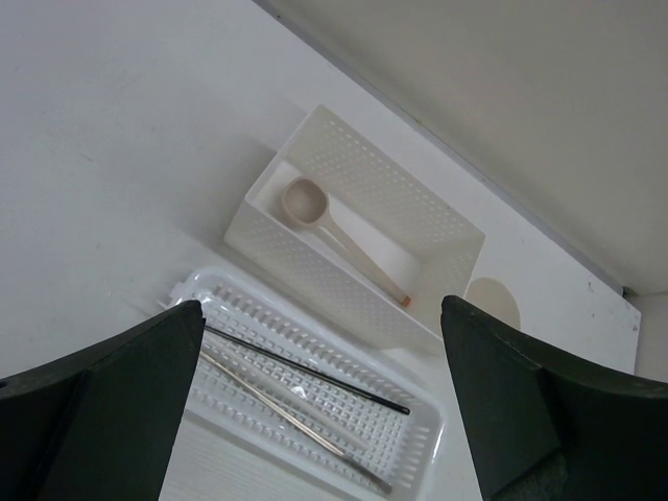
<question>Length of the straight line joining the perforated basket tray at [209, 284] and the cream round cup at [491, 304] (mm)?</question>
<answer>276mm</answer>
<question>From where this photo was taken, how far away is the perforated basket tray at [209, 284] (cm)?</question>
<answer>35.1cm</answer>
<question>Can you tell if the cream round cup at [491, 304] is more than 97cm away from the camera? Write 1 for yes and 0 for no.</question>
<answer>0</answer>
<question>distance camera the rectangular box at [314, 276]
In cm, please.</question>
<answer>35.0cm</answer>
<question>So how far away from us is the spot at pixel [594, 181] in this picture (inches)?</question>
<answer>20.0in</answer>
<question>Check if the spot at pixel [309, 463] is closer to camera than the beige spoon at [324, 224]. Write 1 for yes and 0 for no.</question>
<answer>1</answer>
